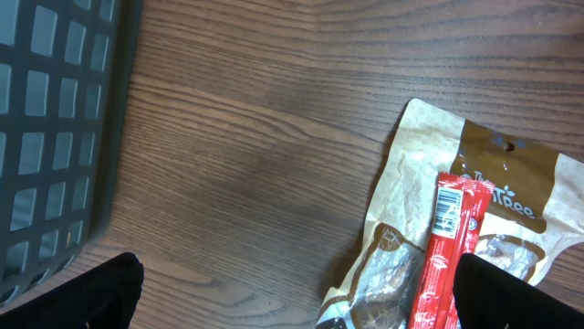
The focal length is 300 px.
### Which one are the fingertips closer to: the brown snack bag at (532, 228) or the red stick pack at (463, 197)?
red stick pack

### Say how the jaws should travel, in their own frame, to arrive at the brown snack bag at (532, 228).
right 16.7 cm, down 5.7 cm, forward 9.4 cm

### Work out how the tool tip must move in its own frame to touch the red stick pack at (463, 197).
right 11.6 cm, down 3.5 cm, forward 9.9 cm

